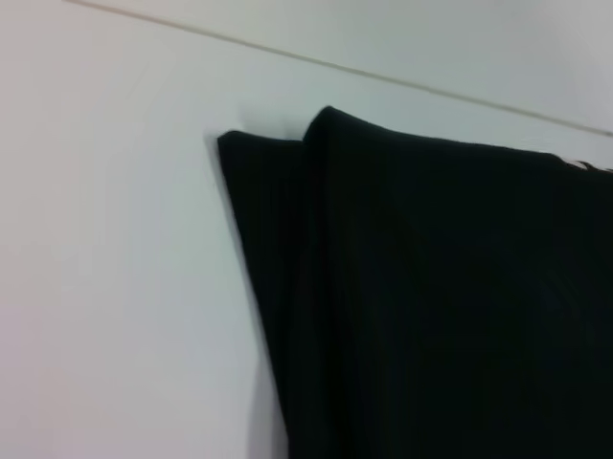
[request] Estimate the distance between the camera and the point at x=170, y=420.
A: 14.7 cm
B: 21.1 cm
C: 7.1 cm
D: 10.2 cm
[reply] B: 21.1 cm
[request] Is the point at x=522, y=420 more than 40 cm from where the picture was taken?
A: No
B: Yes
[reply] A: No
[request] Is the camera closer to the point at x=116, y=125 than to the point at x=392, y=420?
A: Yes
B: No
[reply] B: No
